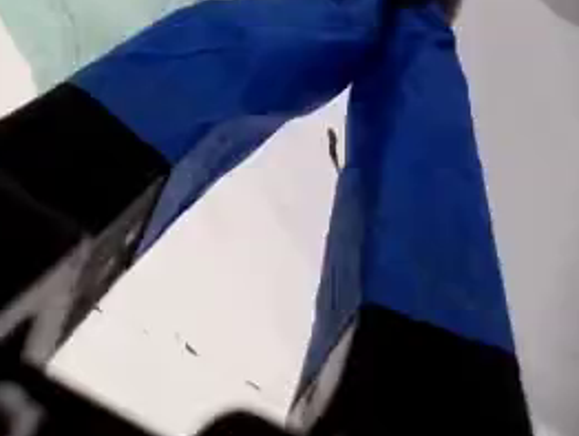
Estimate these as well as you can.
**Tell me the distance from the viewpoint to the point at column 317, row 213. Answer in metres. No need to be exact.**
0.24

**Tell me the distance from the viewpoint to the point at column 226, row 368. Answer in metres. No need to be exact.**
0.28

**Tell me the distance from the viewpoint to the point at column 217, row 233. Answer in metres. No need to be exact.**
0.27

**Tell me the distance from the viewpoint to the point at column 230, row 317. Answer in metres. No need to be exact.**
0.27

